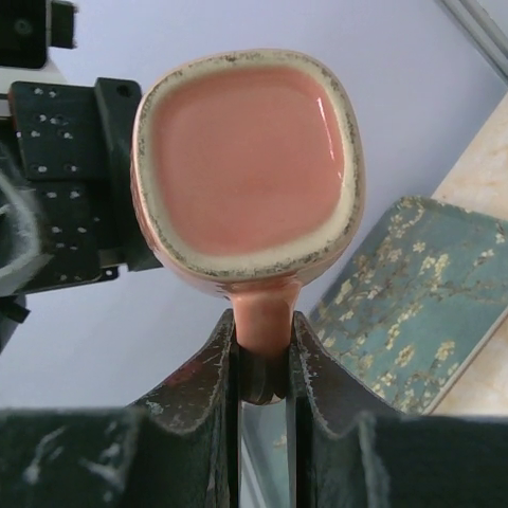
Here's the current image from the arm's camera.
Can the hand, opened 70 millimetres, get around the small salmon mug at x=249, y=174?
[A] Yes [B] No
A
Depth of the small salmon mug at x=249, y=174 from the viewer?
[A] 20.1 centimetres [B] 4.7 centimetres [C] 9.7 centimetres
C
